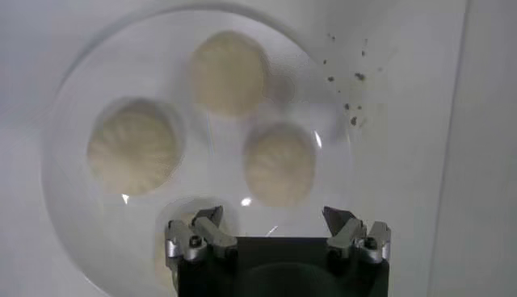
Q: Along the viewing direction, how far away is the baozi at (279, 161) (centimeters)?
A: 31.3 centimeters, roughly.
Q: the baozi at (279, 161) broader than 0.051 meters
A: yes
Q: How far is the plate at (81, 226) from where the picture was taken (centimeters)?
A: Close to 26.9 centimeters.
